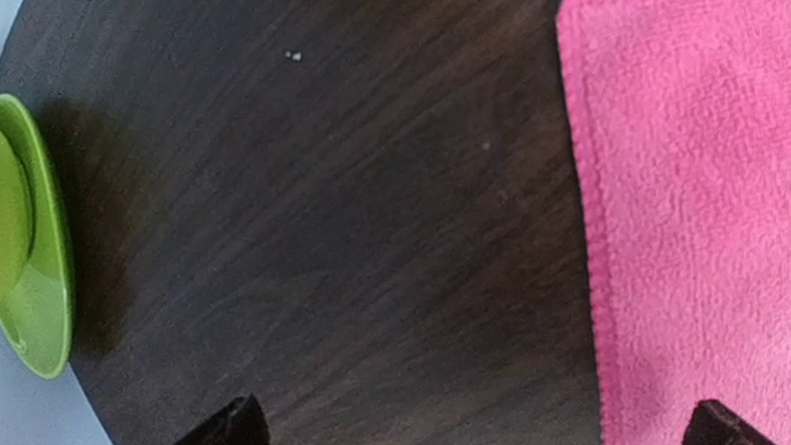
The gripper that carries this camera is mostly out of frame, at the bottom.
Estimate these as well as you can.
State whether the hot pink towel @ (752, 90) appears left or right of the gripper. right
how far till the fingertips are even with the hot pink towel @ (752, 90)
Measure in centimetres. 3.1
